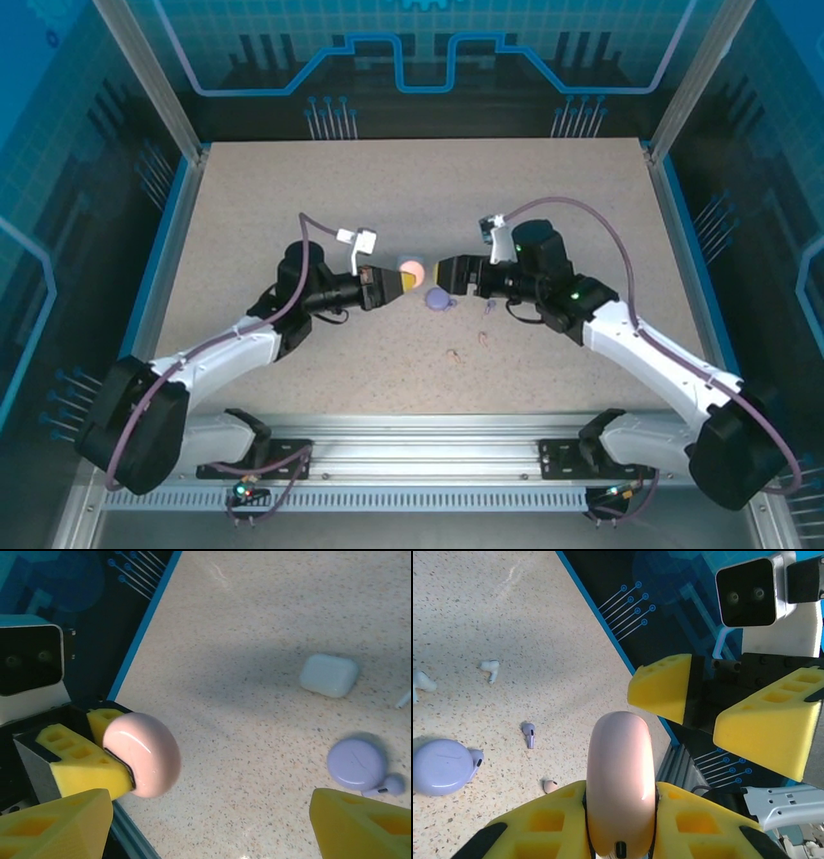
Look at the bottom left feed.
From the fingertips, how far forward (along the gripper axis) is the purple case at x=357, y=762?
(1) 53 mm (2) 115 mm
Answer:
2
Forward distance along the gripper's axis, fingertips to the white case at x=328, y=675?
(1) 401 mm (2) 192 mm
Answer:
2
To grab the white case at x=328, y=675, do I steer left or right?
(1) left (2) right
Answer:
2
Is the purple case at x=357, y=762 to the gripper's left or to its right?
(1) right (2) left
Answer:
1
